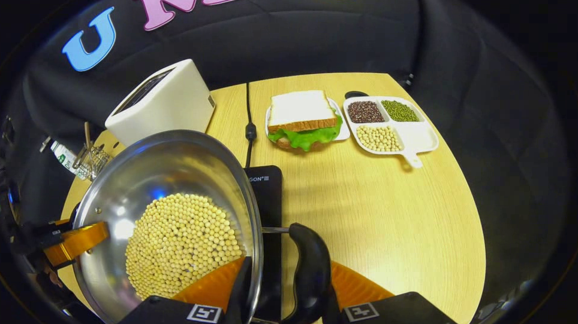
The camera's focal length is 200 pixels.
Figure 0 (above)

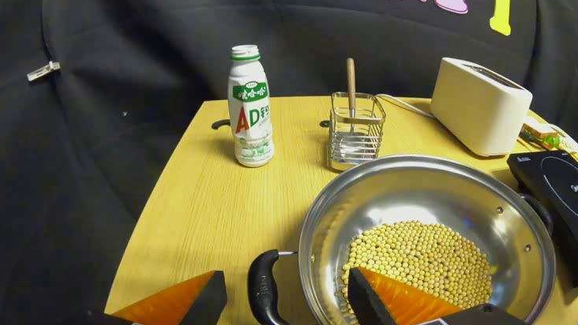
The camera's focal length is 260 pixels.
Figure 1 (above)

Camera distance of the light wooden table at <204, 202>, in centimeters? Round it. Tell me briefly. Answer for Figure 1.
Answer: Maybe 33 centimeters.
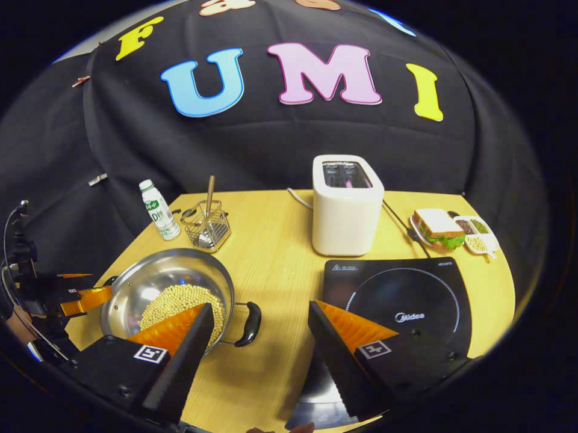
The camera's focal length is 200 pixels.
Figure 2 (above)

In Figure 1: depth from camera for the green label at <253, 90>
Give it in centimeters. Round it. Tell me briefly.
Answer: Roughly 32 centimeters from the viewpoint.
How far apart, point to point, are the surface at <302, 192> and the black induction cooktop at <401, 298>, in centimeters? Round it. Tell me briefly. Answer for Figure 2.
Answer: My estimate is 51 centimeters.
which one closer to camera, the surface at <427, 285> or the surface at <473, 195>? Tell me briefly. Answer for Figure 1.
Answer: The surface at <427, 285> is the nearer one.
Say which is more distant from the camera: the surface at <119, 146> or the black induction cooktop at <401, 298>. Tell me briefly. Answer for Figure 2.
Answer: The surface at <119, 146> sits farther back.
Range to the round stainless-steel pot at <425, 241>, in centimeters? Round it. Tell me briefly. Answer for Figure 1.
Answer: Estimated at 25 centimeters.
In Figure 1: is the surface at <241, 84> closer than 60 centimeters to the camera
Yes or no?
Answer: Yes
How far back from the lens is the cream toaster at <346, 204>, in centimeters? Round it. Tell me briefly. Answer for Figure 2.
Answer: 32 centimeters from the camera.
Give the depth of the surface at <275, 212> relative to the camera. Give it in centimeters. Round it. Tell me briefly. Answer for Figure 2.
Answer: Close to 58 centimeters.
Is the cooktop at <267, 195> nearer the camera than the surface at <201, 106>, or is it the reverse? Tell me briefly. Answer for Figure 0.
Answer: The nearer one is the cooktop at <267, 195>.
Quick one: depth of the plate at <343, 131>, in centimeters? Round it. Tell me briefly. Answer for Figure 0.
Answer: Depth: 29 centimeters.
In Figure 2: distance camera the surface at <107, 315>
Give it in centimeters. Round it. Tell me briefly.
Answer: 19 centimeters or so.
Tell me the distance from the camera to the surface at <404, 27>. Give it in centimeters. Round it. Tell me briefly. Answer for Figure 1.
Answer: 61 centimeters or so.
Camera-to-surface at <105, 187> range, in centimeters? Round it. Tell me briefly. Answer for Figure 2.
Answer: Roughly 57 centimeters.
